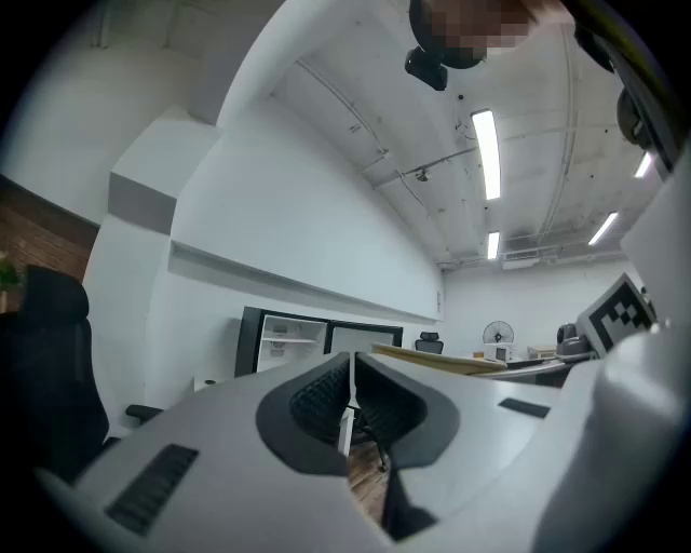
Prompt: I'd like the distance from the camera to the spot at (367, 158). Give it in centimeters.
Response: 168.7 centimeters.

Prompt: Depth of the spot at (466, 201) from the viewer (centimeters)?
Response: 225.3 centimeters.

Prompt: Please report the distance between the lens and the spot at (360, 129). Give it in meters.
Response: 1.363 meters.

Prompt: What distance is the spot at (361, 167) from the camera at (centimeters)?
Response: 182.4 centimeters.

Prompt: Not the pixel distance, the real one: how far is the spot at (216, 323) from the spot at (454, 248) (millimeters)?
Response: 4470 millimeters.

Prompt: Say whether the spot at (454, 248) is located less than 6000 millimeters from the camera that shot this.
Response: Yes.

